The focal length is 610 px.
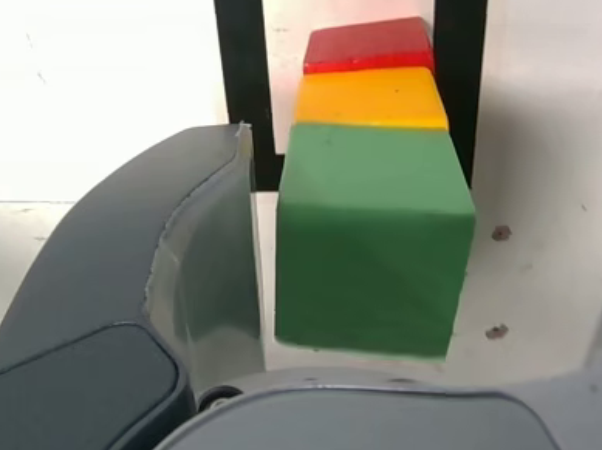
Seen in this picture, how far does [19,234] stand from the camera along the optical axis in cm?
28.4

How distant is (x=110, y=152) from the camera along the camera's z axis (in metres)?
0.256

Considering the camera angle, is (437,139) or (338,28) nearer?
(437,139)

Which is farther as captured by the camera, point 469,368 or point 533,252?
point 469,368

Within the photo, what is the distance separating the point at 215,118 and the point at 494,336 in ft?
0.542

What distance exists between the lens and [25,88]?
242 millimetres

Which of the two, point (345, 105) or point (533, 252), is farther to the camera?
point (533, 252)

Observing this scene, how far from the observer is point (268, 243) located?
27.6cm

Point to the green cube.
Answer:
[373,234]

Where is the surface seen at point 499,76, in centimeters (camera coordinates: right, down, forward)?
(7.3, -5.5, 22.7)

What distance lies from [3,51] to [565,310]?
268 mm

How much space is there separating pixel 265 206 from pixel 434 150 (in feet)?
0.437

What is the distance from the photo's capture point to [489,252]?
270 mm

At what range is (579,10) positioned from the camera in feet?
0.699

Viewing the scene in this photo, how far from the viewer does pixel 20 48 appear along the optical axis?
0.232 m

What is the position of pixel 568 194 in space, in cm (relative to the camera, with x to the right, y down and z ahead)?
(10.7, -1.3, 25.2)

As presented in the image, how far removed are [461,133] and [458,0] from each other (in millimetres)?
51

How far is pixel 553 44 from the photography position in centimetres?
22.0
